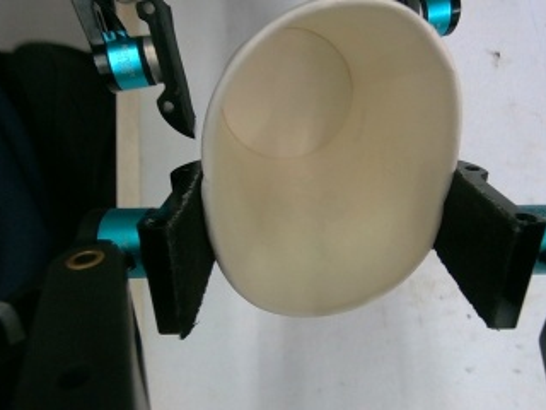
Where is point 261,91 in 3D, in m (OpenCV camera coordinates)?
(-0.004, -0.043, 0.142)

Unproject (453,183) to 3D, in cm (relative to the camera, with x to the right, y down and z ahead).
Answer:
(4.9, -0.6, 9.8)

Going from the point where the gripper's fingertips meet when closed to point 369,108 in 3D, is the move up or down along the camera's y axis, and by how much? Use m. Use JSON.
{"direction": "up", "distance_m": 0.041}

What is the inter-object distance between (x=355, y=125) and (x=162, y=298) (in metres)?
0.097

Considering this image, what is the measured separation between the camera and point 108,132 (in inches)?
13.42

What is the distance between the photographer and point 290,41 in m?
0.130

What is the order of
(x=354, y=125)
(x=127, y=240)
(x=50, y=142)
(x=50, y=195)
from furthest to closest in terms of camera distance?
(x=50, y=142), (x=50, y=195), (x=354, y=125), (x=127, y=240)

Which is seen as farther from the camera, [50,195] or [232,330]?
[50,195]

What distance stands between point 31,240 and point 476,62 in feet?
1.159

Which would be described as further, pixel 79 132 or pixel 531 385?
pixel 79 132

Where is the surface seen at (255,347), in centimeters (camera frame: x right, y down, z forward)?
(-1.0, 8.3, 21.7)

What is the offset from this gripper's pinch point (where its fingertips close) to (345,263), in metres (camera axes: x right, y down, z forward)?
(0.008, 0.012, 0.005)

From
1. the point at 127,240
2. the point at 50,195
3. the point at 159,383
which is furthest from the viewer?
the point at 50,195

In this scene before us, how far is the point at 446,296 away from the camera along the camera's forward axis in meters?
0.231

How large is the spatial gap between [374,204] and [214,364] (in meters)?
0.144

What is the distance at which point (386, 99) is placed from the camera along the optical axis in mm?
117

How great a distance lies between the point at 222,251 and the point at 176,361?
147mm

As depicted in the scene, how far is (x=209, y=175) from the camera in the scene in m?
0.088

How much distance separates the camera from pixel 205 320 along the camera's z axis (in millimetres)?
218

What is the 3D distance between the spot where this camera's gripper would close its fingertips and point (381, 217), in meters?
0.022

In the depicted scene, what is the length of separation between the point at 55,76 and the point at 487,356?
1.357 ft

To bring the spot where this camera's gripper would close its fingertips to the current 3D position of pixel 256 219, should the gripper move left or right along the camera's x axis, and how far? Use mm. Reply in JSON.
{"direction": "left", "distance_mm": 21}

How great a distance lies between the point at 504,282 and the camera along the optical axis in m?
0.078

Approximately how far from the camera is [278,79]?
0.140 metres

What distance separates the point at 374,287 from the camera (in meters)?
0.109

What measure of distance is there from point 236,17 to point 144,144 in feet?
0.359

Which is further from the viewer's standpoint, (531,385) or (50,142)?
(50,142)
